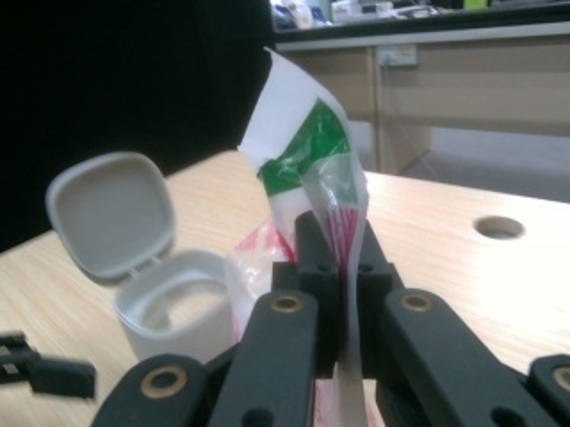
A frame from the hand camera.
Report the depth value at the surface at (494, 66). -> 56.8 inches
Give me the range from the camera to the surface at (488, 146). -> 87.4 inches
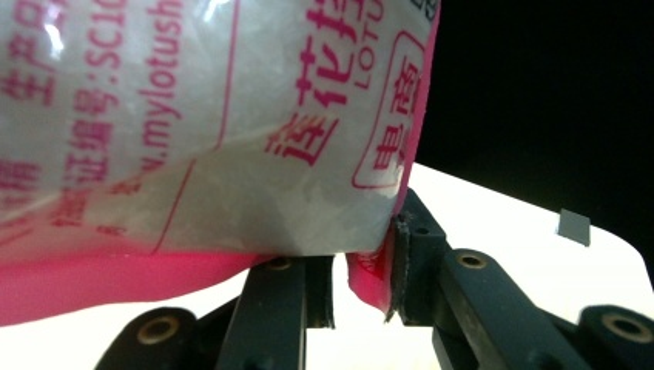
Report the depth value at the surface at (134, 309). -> 5.8 inches
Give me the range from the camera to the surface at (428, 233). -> 3.0 inches
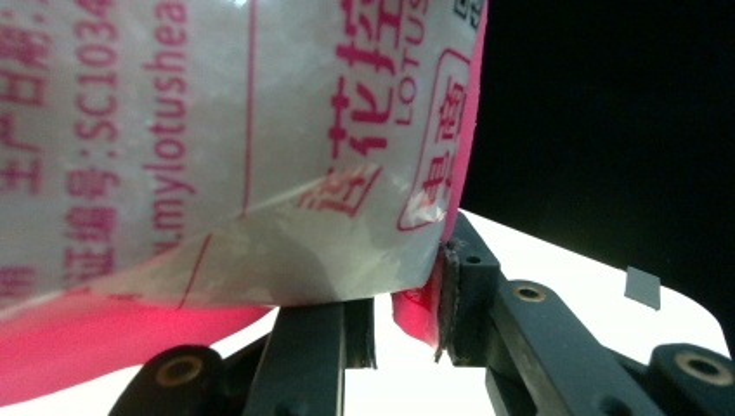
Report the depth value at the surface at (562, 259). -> 10.3 inches
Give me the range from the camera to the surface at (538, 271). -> 9.7 inches
